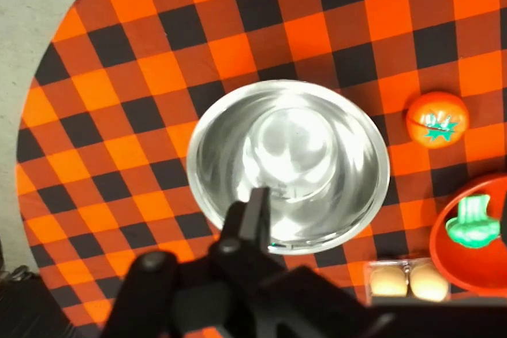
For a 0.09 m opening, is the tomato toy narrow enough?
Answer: Yes
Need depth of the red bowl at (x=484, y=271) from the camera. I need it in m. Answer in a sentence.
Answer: It's roughly 0.509 m from the lens.
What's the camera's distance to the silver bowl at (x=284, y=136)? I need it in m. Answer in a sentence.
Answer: The depth is 0.480 m.
